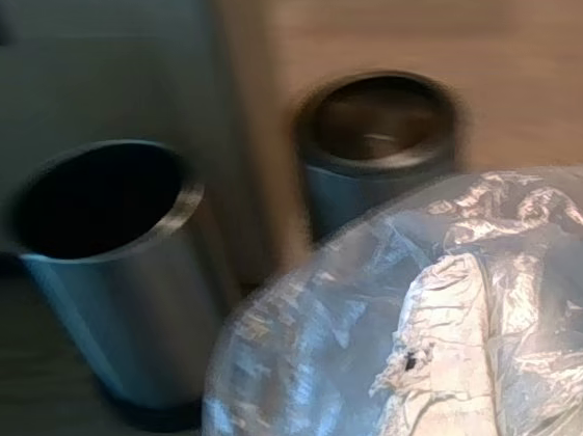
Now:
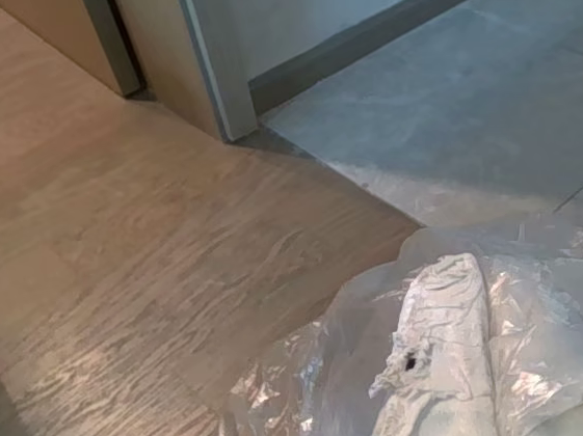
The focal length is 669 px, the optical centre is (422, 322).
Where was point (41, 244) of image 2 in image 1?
hidden
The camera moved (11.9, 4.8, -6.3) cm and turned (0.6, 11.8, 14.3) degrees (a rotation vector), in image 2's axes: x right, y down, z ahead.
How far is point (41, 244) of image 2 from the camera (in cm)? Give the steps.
Same point in image 1: hidden, so can't triangulate
Depth by eye ≈ 111.4 cm
